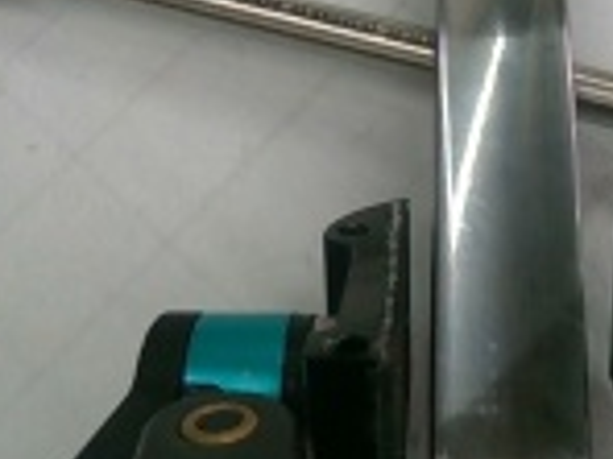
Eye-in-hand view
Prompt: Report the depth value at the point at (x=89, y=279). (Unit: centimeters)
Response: It's 12.6 centimeters away.

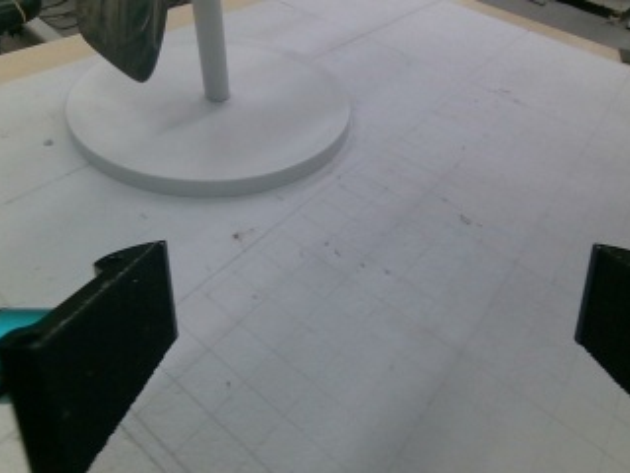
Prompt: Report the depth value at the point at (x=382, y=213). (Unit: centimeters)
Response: It's 27.5 centimeters away.

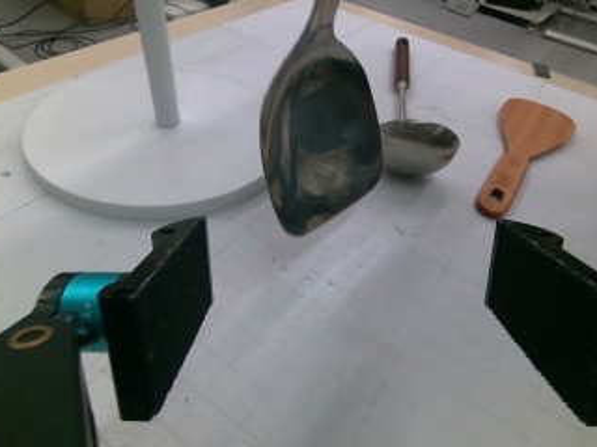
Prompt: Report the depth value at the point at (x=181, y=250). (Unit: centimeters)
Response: It's 8.5 centimeters away.

